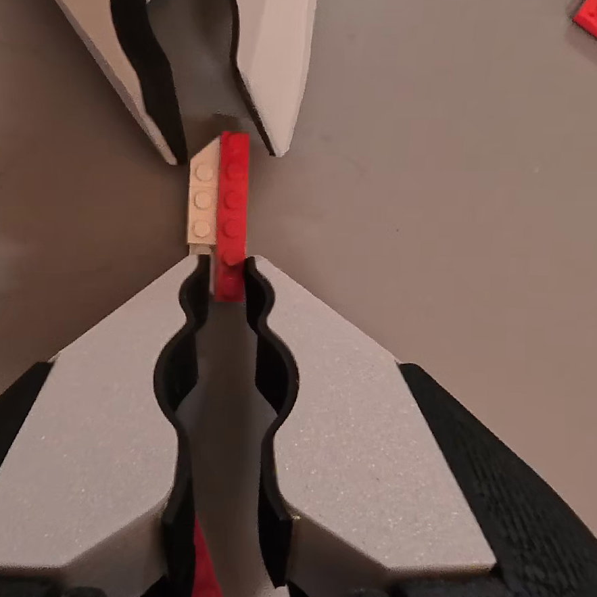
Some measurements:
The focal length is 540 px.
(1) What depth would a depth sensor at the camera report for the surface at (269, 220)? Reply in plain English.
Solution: It's roughly 16.5 cm from the lens.
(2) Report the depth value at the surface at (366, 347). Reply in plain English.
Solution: 10.2 cm or so.
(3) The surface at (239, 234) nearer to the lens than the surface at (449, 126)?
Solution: yes
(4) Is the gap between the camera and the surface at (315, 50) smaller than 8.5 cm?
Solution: no
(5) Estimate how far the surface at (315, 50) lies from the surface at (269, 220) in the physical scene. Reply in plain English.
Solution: ~5.6 cm
